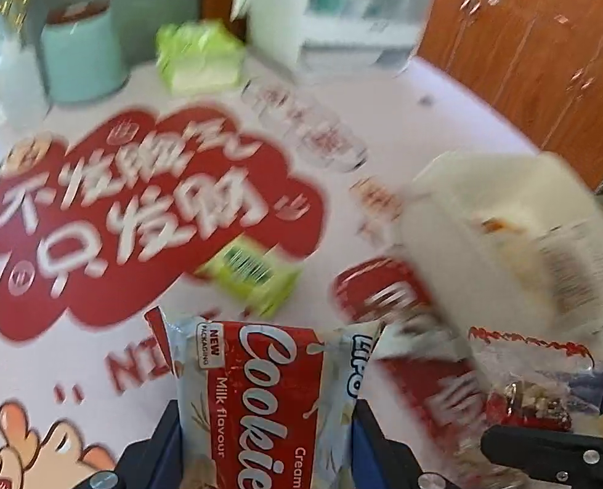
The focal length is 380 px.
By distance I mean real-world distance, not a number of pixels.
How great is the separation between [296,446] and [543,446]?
9.4cm

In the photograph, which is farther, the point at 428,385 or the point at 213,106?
the point at 213,106

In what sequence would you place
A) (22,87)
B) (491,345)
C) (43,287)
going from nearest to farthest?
1. (491,345)
2. (43,287)
3. (22,87)

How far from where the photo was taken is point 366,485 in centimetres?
8.4

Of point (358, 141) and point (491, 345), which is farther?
point (358, 141)

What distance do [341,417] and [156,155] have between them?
35.2 cm

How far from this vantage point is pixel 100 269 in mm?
279

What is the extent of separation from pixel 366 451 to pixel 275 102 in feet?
1.526

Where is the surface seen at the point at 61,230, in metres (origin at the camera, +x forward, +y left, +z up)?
(0.299, 0.217, 0.021)

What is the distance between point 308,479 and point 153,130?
1.344 ft

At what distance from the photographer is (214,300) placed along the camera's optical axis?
280mm

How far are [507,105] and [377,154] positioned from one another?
1.728 metres

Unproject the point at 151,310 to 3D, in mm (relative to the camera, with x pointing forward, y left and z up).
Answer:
(248, 105, -44)

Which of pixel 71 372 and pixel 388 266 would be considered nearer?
pixel 71 372

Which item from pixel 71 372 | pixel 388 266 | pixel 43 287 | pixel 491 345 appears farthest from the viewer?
pixel 388 266

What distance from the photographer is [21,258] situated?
273mm

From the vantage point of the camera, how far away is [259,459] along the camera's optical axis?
0.101m

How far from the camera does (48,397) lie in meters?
0.205

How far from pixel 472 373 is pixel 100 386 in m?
0.288

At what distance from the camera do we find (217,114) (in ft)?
1.461

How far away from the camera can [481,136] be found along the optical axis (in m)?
0.542

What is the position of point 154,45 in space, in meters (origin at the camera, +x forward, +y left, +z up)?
(0.551, 0.234, 0.354)

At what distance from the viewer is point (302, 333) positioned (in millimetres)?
111
